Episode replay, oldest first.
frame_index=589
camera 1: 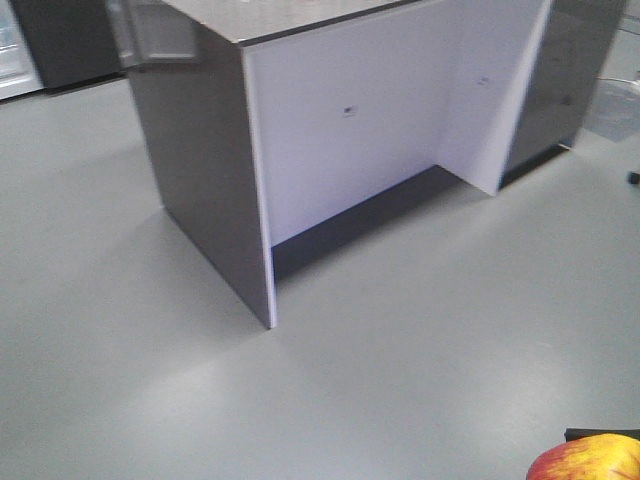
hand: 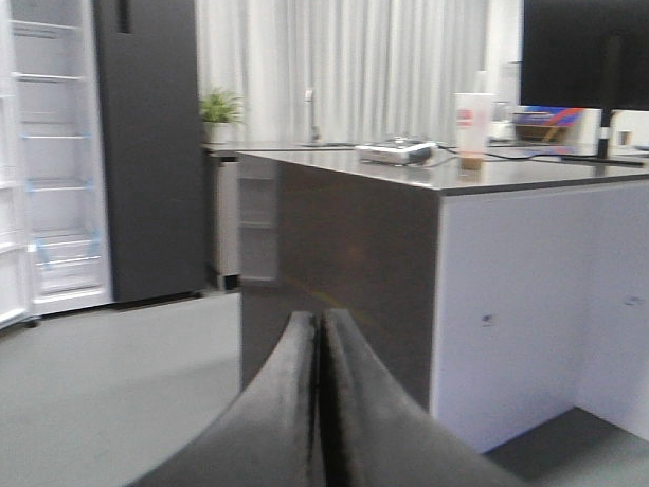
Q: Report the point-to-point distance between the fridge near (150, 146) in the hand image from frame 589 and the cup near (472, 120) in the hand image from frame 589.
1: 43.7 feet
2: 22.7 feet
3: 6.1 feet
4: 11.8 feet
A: 3: 6.1 feet
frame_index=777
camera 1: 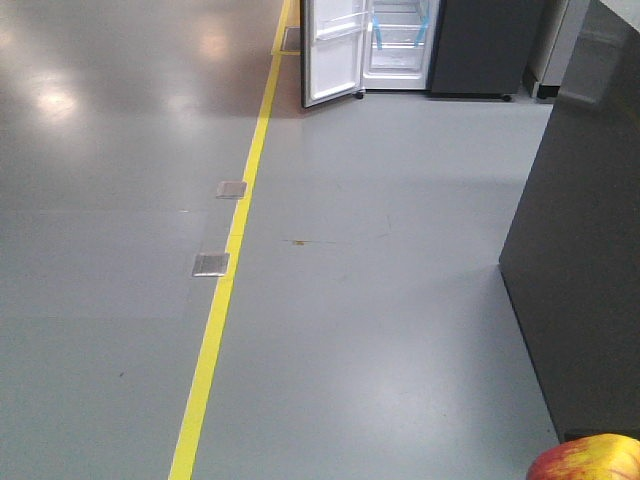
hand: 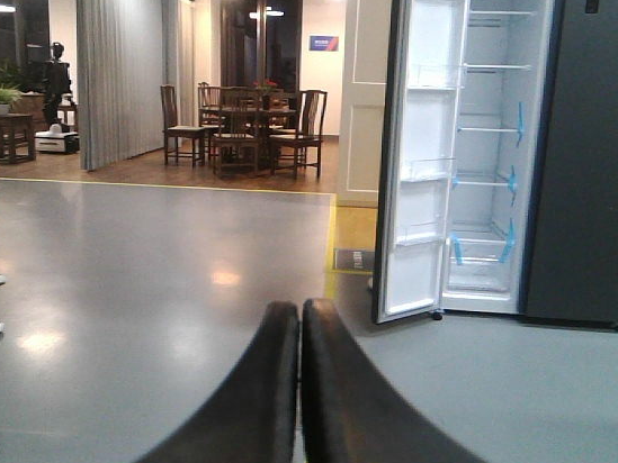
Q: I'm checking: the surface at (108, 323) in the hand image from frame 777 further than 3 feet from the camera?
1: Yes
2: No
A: 1: Yes
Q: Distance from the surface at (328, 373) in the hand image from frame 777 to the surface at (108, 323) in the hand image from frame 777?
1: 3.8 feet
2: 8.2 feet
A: 2: 8.2 feet
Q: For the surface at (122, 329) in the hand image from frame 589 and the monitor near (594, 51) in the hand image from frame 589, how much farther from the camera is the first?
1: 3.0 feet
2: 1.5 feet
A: 1: 3.0 feet
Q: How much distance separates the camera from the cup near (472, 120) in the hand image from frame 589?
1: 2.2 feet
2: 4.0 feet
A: 2: 4.0 feet
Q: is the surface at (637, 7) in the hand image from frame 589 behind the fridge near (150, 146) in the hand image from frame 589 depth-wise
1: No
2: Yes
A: 1: No
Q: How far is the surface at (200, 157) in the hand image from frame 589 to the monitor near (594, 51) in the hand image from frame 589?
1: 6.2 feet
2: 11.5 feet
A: 1: 6.2 feet
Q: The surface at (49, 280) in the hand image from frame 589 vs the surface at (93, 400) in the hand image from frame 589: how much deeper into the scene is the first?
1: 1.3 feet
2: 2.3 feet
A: 2: 2.3 feet
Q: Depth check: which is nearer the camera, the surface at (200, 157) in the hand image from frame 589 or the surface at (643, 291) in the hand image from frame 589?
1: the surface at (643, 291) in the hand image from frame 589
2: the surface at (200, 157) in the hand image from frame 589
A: 1: the surface at (643, 291) in the hand image from frame 589
